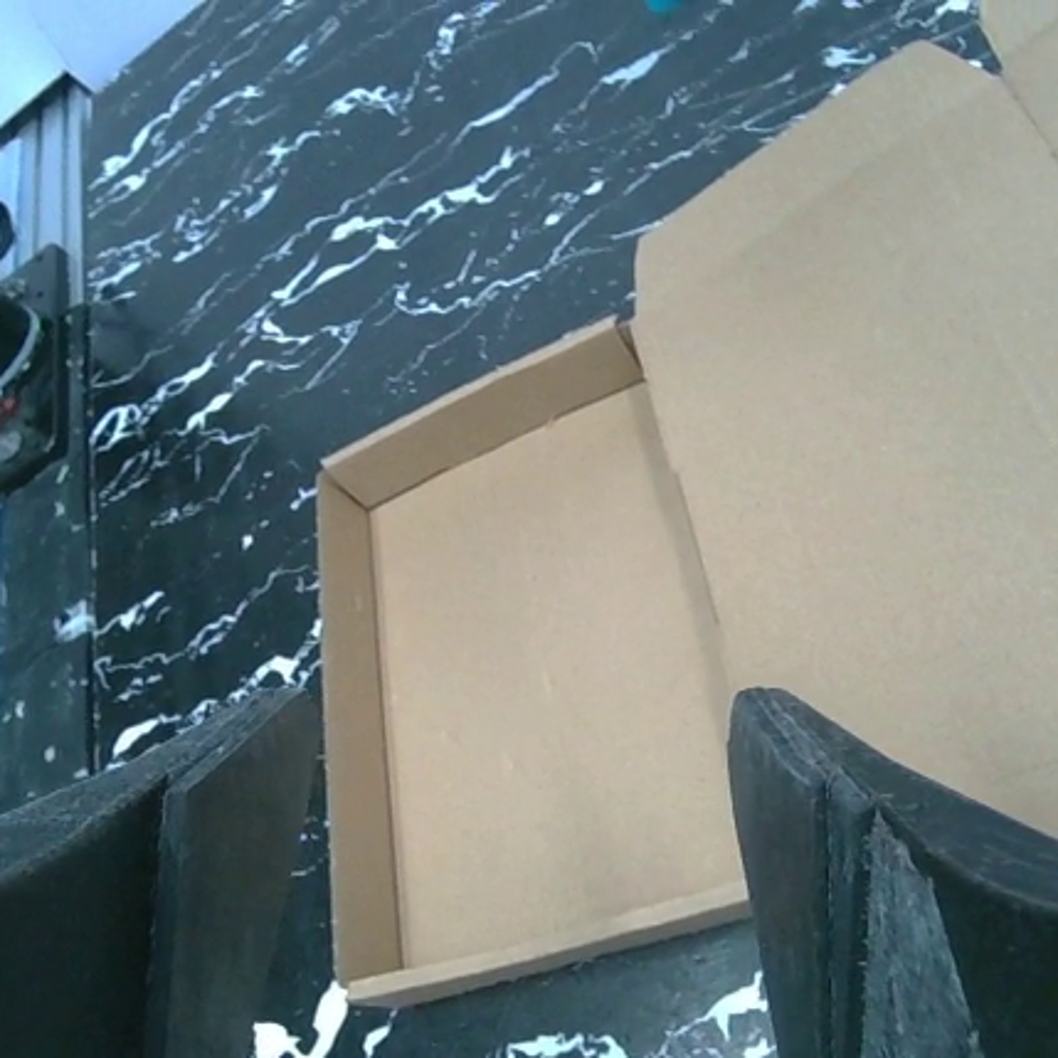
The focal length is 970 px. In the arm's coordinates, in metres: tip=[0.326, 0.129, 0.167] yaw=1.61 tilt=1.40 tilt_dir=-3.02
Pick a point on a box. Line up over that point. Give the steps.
Box: at (955, 445)
Going straight down, the gripper lands at: (773, 895)
Gap right in the picture ≈ 0.074 m
Gap up in the picture ≈ 0.095 m
Picture right, in the arm's axes = (cos(yaw), sin(yaw)) = (cos(1.61), sin(1.61)) = (-0.039, 0.999)
Picture up, in the arm's axes = (-sin(yaw), cos(yaw)) = (-0.999, -0.039)
Move = gap right × picture right + gap up × picture up = 0.074 × (-0.039, 0.999) + 0.095 × (-0.999, -0.039) = (-0.098, 0.070) m
Target = tip + move = (0.326, 0.129) + (-0.098, 0.070) = (0.228, 0.199) m
Length of the move = √((-0.098)² + 0.070²) = 0.120 m
Already lined up (within 0.02 m)? 0.120 ≥ 0.02, so no
